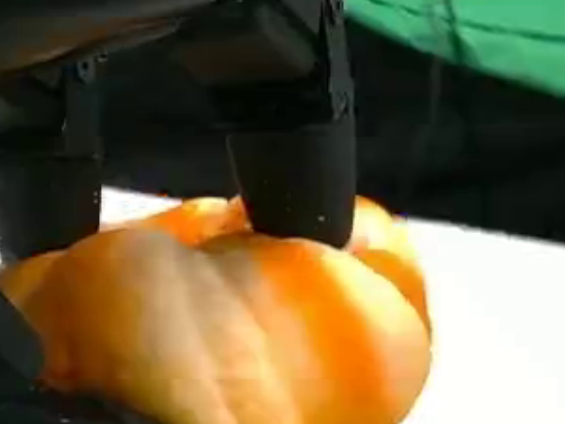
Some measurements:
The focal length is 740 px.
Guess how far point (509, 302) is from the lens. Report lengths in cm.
43.2cm
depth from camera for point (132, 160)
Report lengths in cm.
61.8cm
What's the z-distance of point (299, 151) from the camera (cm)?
14.0cm
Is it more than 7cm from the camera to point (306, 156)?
Yes
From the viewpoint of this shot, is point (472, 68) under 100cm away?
Yes
